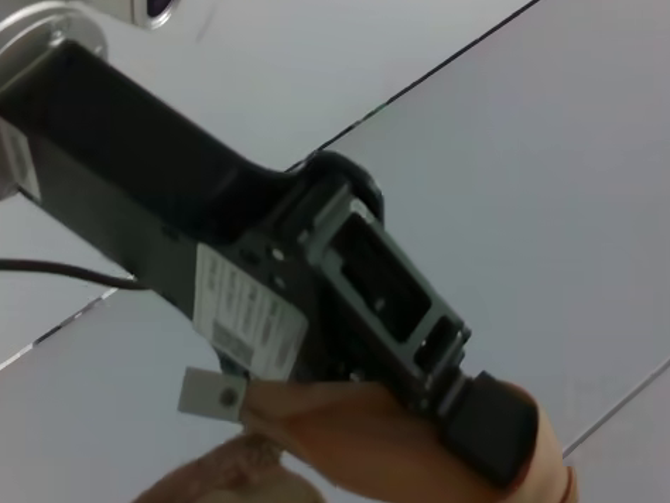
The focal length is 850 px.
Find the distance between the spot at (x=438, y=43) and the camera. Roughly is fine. 0.86 m
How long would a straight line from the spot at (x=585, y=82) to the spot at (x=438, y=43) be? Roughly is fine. 0.15 m
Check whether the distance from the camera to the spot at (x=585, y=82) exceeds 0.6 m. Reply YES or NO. YES
